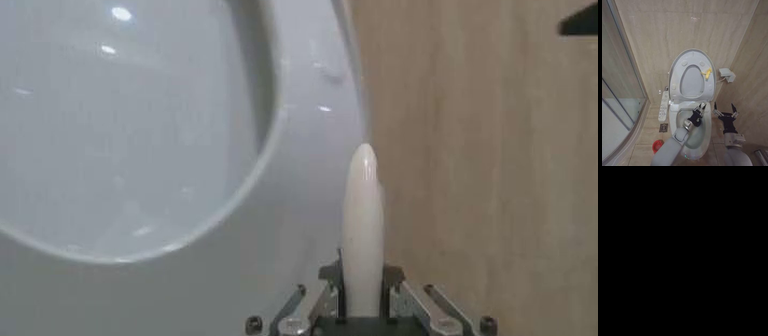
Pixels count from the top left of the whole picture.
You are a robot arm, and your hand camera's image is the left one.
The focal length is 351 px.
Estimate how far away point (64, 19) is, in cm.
23.2
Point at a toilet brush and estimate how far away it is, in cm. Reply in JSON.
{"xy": [364, 227], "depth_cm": 17.0}
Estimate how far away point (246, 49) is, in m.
0.316
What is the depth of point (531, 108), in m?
0.519
